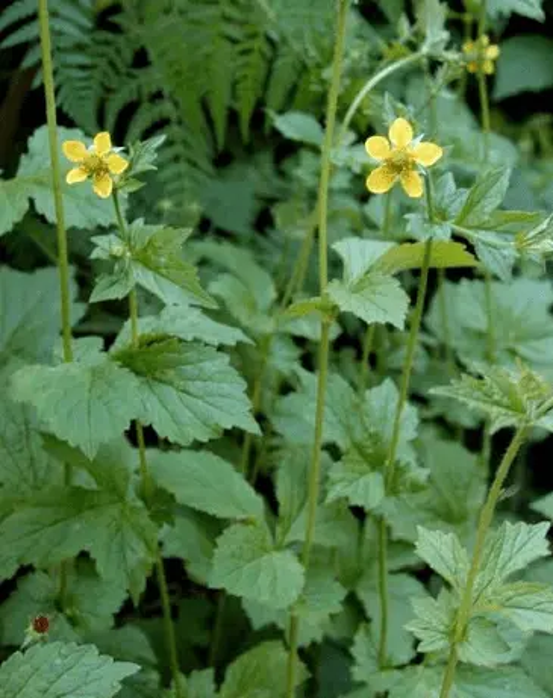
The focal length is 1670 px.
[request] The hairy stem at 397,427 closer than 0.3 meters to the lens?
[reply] No
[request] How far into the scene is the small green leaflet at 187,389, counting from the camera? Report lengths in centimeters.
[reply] 37.4 centimeters
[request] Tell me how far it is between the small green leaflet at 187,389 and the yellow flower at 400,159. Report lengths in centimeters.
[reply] 7.0 centimeters
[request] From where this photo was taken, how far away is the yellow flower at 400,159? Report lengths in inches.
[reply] 14.2 inches
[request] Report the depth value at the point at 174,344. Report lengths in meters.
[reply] 0.376 meters
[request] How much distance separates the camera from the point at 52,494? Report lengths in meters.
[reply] 0.396 meters
